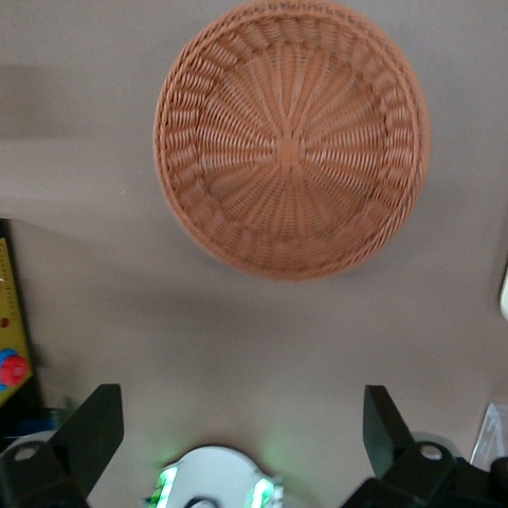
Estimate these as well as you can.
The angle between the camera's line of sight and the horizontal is 67 deg.
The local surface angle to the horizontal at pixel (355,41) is 65 deg.
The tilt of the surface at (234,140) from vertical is 87 deg.
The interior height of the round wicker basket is 5 centimetres.
